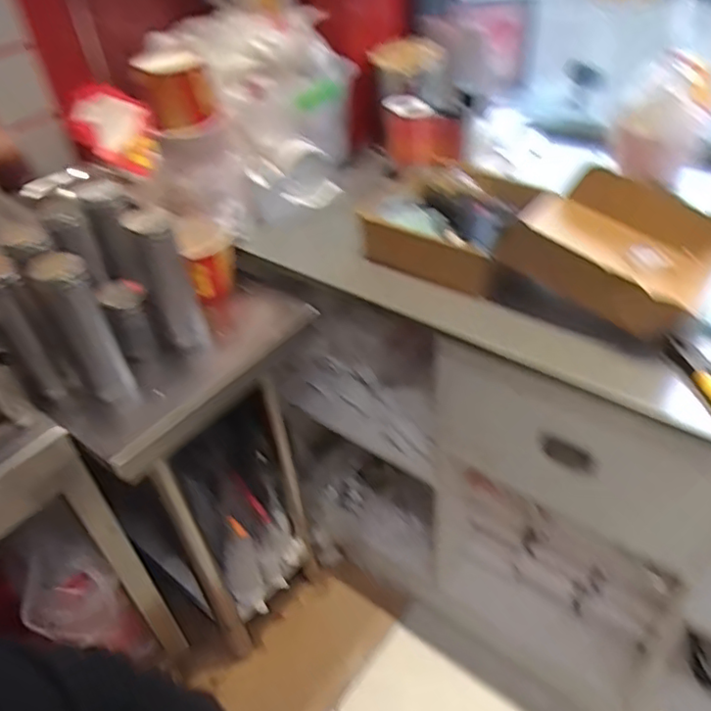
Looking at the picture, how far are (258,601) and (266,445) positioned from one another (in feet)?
1.134

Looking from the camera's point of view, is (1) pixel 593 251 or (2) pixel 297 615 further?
(2) pixel 297 615

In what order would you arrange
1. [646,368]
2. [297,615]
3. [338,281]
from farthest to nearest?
[297,615], [338,281], [646,368]

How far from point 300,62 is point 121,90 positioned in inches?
14.97

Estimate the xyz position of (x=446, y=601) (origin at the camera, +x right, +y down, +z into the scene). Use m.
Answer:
(0.195, 0.529, 1.335)

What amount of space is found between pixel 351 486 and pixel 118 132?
0.903 m

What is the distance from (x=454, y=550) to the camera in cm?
130.0

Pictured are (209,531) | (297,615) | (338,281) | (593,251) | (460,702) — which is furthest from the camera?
(297,615)

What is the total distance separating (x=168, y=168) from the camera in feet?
3.388

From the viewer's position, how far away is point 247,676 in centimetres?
132.9

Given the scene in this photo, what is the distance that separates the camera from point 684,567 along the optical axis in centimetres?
85.0

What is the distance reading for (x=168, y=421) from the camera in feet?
2.722

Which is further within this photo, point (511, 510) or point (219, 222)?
point (511, 510)

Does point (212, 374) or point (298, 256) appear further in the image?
point (298, 256)

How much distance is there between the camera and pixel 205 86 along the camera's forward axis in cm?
106.9

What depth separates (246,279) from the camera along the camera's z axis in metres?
1.048

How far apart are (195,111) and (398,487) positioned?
2.855 feet

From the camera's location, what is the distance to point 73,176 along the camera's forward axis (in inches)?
42.10

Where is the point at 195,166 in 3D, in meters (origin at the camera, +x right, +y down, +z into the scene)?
(-0.270, -0.318, 1.049)

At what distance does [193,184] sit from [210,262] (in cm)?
19.8

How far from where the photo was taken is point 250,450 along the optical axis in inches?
47.12

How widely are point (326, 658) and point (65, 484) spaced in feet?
2.475

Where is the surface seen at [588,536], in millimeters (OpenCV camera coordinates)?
(400, 310, 1068)
